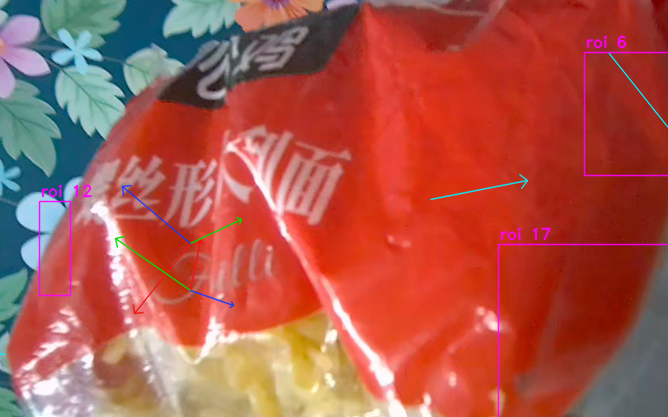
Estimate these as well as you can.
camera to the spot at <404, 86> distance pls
approx. 3.5 inches

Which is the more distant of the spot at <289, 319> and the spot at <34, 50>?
the spot at <34, 50>

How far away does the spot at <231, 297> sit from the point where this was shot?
approx. 4.3 inches

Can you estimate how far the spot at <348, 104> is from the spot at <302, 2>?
approx. 18.0 inches

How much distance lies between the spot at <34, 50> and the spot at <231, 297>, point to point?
approx. 17.5 inches

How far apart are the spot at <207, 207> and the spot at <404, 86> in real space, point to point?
approx. 2.0 inches

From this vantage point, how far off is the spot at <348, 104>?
approx. 3.8 inches

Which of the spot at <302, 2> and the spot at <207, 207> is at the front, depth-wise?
the spot at <207, 207>

